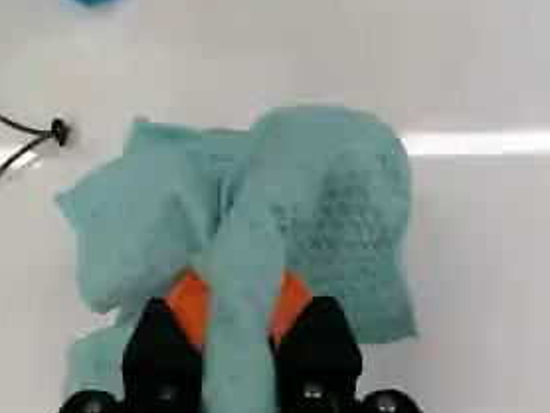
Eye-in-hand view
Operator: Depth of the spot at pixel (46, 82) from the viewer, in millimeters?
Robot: 300
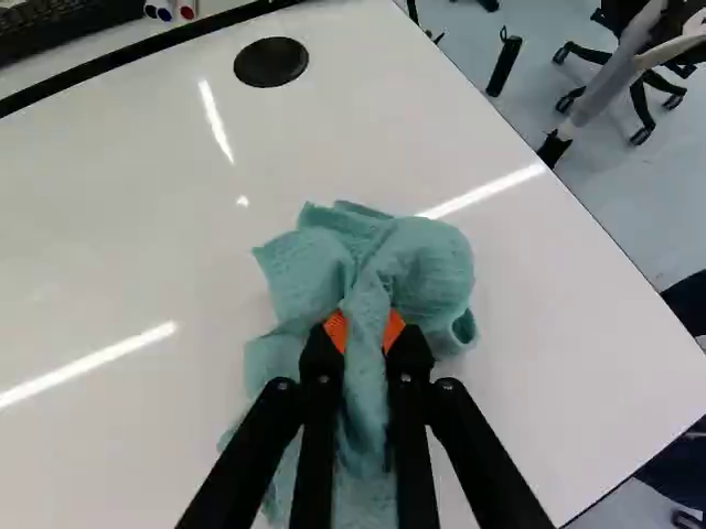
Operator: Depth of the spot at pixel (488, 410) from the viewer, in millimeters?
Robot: 187
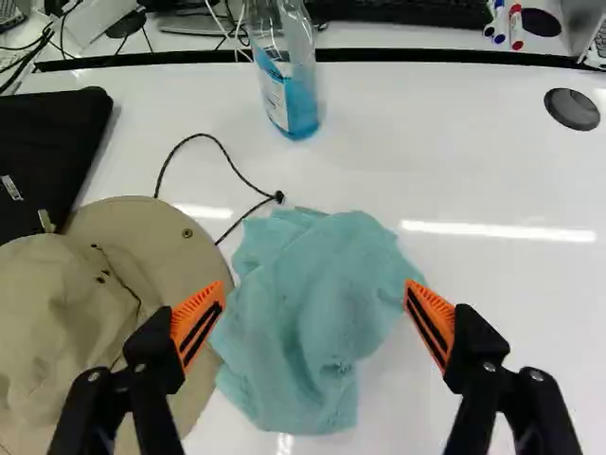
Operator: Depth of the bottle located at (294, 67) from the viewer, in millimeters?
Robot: 240
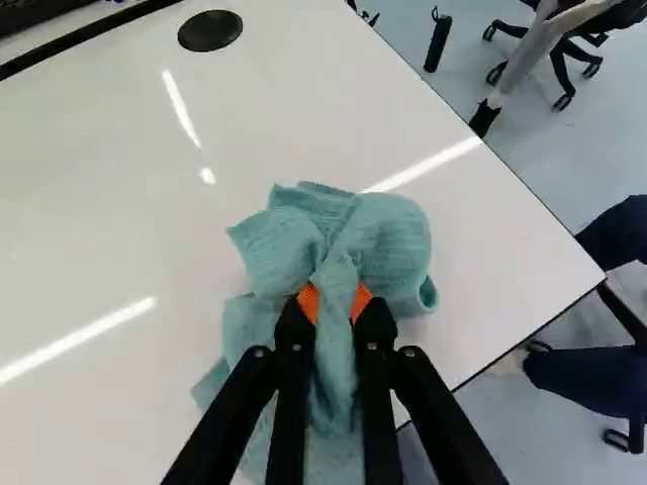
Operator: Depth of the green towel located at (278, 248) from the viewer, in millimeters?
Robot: 151
